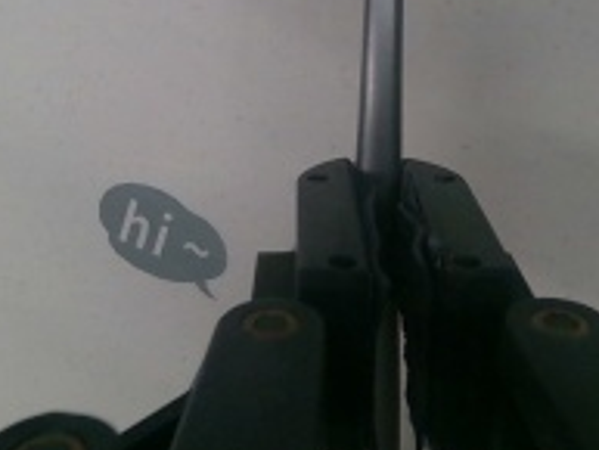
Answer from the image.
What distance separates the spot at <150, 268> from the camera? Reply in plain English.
About 16 centimetres.
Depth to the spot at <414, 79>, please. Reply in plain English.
14 centimetres.
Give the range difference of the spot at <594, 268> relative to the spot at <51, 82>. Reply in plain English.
My estimate is -2 centimetres.
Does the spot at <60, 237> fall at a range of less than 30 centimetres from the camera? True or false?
true
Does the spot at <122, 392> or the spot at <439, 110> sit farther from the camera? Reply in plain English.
The spot at <122, 392> is further away.
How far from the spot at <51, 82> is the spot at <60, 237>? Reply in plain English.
They're about 4 centimetres apart.
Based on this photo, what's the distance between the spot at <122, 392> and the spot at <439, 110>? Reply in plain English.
About 10 centimetres apart.
